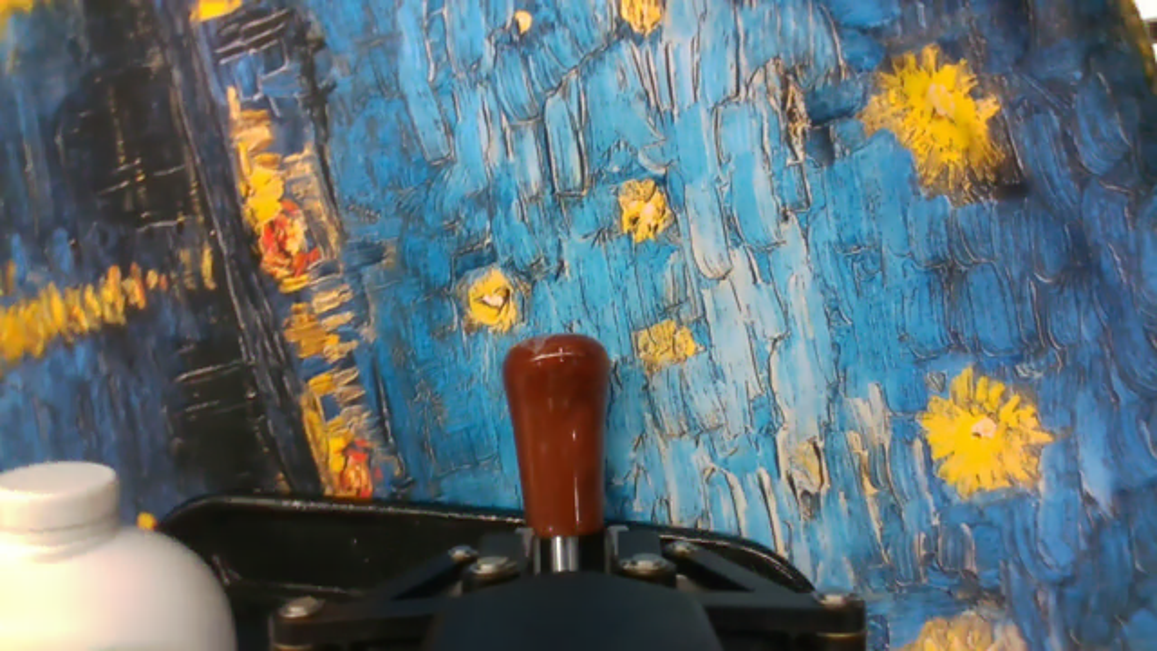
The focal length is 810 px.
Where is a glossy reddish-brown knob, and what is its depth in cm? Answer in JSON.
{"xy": [555, 369], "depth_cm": 29.1}
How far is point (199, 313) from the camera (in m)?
0.35
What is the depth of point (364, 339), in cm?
34.4
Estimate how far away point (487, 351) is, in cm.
33.8
